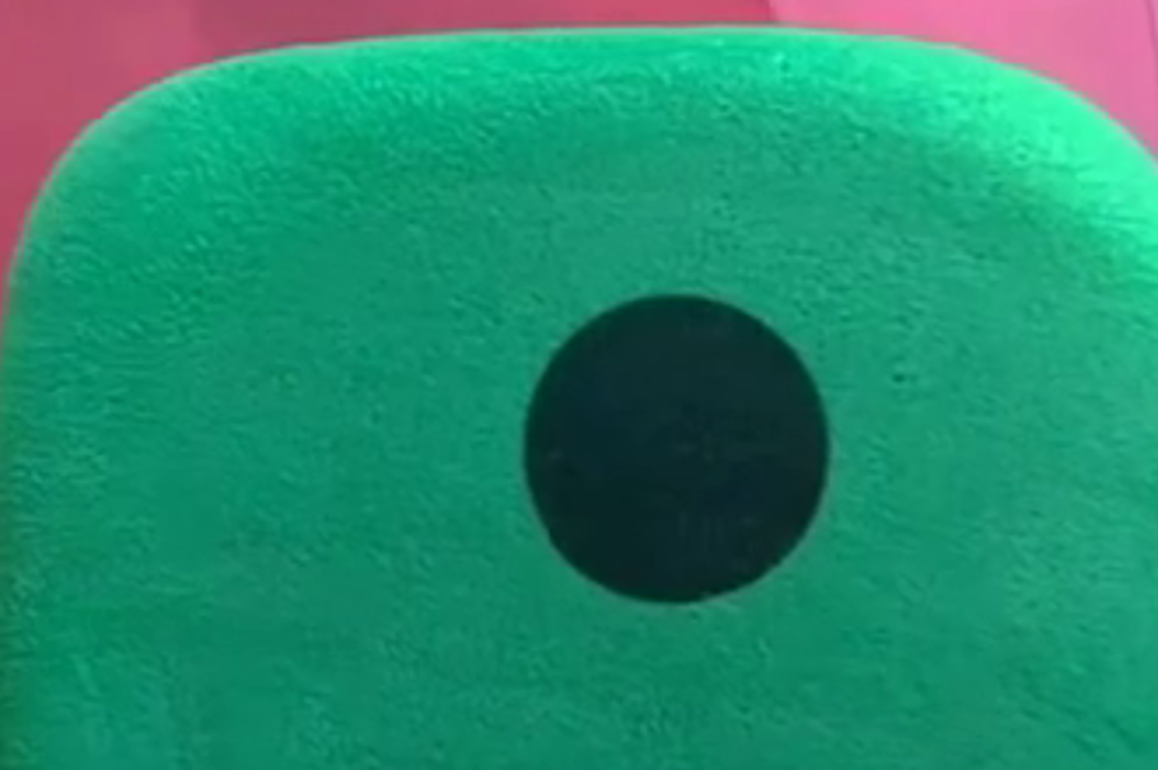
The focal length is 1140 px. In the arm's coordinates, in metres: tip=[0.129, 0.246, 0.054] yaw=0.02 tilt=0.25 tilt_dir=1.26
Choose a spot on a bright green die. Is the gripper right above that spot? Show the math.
Bright green die: at (634, 533)
Where the gripper would land: (598, 602)
Offset right in the picture ≈ -0.006 m (as if seen from straight overhead; perspective puts the point's pixel right of the landing spot)
Offset up in the picture ≈ 0.017 m
Picture right, in the arm's axes = (cos(yaw), sin(yaw)) = (cos(0.02), sin(0.02)) = (1.000, 0.020)
Picture up, in the arm's axes = (-sin(yaw), cos(yaw)) = (-0.020, 1.000)
Move = offset right * picture right + offset up * picture up = -0.006 * (1.000, 0.020) + 0.017 * (-0.020, 1.000) = (-0.006, 0.017) m
New position = tip + move = (0.129, 0.246) + (-0.006, 0.017) = (0.123, 0.263) m
Distance to move = sqrt((-0.006)^2 + 0.017^2) = 0.018 m
Lined up (within 0.02 m)? 0.018 < 0.02, so yes
